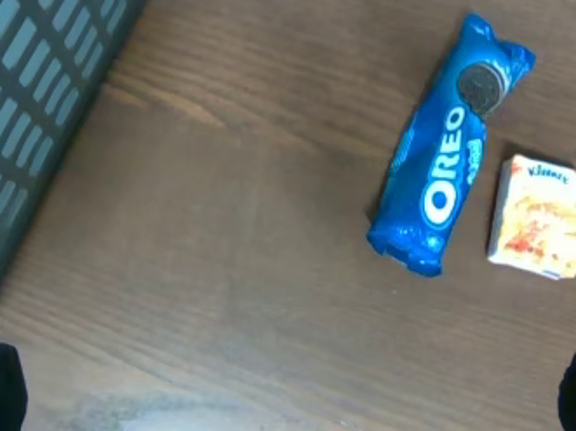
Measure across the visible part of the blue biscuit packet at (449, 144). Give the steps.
Actual span ~ 5.6 cm
Edge pixels: (408, 126), (481, 159)
Apparent span = sqrt((481 - 408)**2 + (159 - 126)**2) = 80 px
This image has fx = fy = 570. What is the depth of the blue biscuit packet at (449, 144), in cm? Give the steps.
Depth = focal length * actual span / apparent span = 570 * 5.6 / 80 = 39.9 cm
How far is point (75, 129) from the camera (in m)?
0.404
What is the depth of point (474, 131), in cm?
38.2
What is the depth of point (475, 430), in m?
0.365
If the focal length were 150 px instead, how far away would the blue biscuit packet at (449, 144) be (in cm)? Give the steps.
Depth = focal length * actual span / apparent span = 150 * 5.6 / 80 = 10.5 cm
